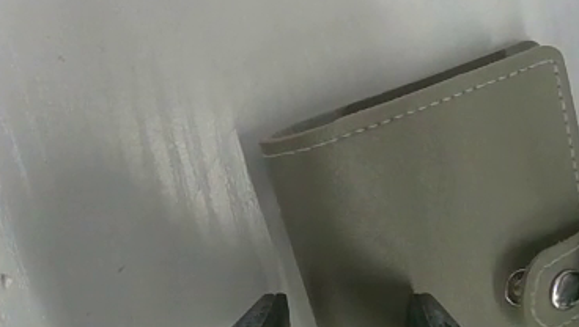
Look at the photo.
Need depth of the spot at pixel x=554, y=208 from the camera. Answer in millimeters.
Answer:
Somewhere near 155 mm.
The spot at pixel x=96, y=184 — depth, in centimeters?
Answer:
About 13.7 cm from the camera.
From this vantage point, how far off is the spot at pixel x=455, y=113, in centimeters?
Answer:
14.7 cm from the camera.
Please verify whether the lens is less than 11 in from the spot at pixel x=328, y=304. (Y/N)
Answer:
Y
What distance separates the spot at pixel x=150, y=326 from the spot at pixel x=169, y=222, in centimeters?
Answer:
Straight line: 2.2 cm.
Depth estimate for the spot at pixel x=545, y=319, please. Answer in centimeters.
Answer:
The depth is 15.4 cm.
